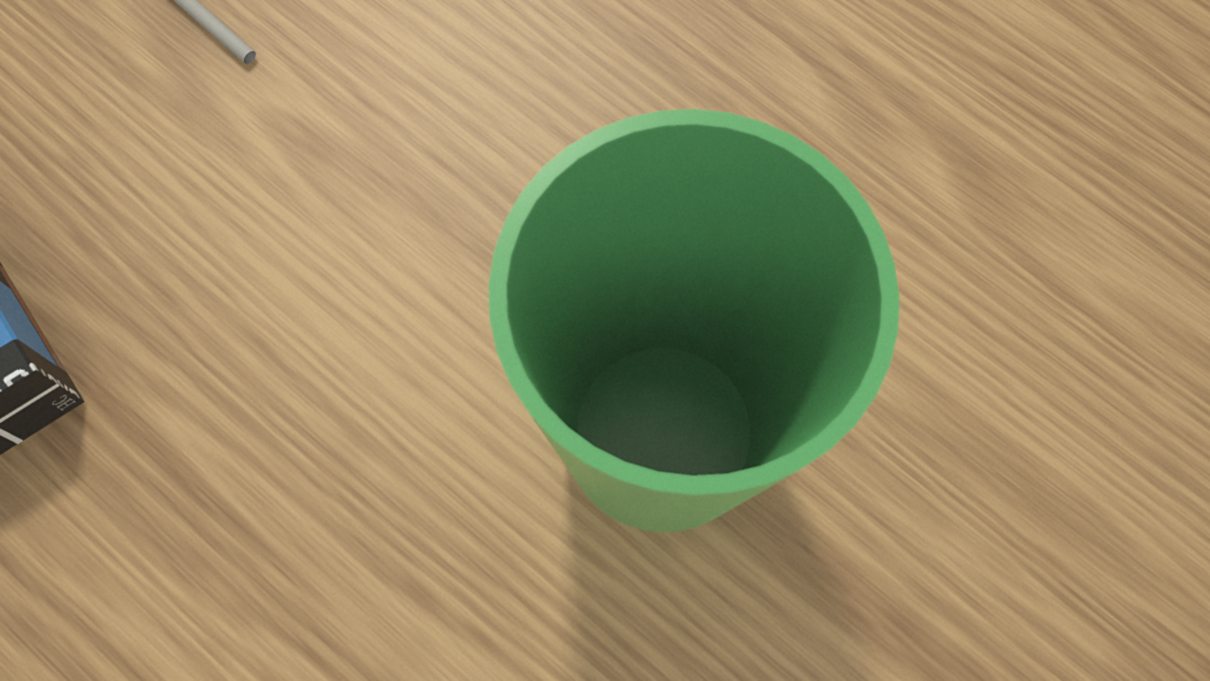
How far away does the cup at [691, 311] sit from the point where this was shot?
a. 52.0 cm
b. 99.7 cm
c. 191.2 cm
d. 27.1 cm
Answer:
d
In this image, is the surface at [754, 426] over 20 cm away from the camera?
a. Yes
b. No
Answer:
a
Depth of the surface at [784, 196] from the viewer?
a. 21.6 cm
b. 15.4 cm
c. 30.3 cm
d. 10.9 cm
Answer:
a
